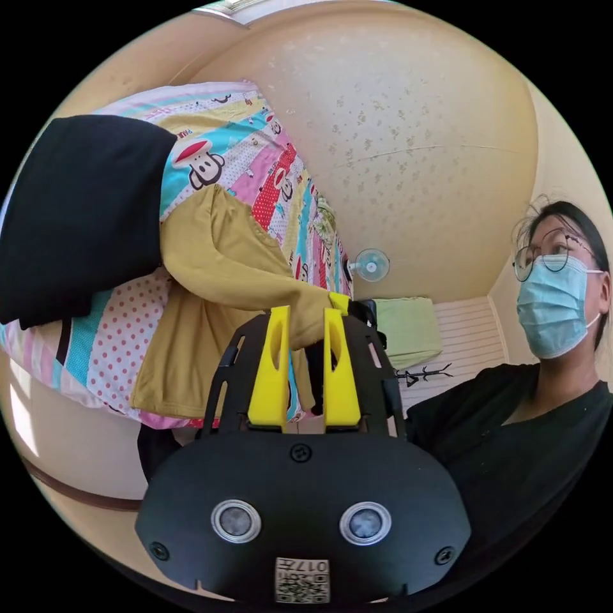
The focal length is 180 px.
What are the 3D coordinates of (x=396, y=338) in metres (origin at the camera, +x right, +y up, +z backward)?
(1.098, -0.322, -2.140)

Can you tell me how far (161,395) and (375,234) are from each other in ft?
6.06

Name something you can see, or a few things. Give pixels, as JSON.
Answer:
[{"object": "bed", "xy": [210, 160]}]

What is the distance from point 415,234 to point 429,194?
43.5 centimetres

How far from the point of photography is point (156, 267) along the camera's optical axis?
0.685 feet

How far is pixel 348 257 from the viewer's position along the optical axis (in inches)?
73.08

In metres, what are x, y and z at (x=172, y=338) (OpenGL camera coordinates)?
(-0.253, -0.046, -0.273)

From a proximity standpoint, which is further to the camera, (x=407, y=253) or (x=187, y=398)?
(x=407, y=253)

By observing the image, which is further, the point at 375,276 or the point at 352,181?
the point at 375,276

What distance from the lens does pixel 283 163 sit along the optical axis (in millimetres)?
774

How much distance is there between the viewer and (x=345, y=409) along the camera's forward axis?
0.215 ft

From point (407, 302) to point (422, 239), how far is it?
100.9 cm

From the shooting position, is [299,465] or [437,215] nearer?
[299,465]

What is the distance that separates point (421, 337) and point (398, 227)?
1415 millimetres

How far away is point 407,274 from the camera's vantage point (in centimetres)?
198.3

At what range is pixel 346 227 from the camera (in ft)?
5.06

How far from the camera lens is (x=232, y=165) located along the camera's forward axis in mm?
446

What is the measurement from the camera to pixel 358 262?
1.65 metres
